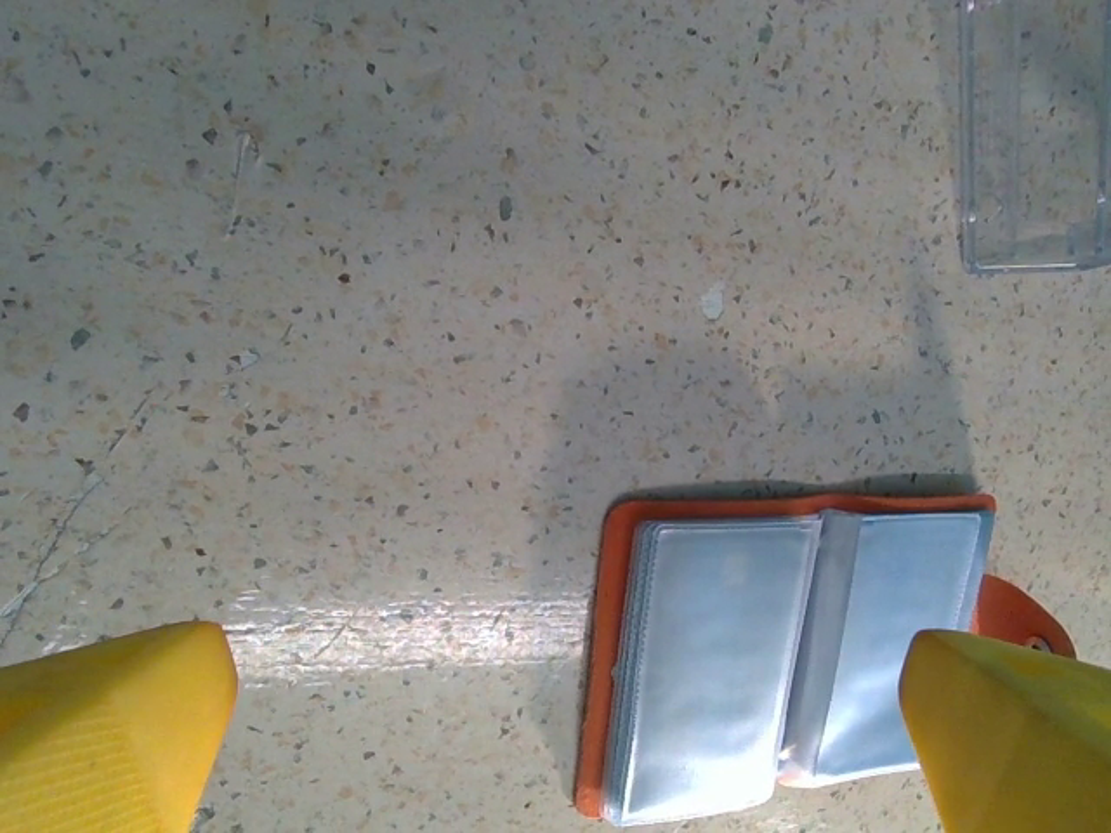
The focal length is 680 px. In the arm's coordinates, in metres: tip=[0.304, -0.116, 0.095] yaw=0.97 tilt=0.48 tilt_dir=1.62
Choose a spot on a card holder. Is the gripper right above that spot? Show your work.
Card holder: at (716, 597)
Where the gripper would land: (437, 493)
Error right in the picture ≈ 0.075 m
Error up in the picture ≈ -0.036 m
Picture right, in the arm's axes = (cos(yaw), sin(yaw)) = (cos(0.97), sin(0.97)) = (0.565, 0.825)
Picture up, in the arm's axes = (-sin(yaw), cos(yaw)) = (-0.825, 0.565)
Move = error right × picture right + error up × picture up = 0.075 × (0.565, 0.825) + (-0.036) × (-0.825, 0.565) = (0.072, 0.042) m
New position = tip + move = (0.304, -0.116) + (0.072, 0.042) = (0.376, -0.074) m
Length of the move = √(0.072² + 0.042²) = 0.083 m
Lined up (within 0.02 m)? 0.083 ≥ 0.02, so no
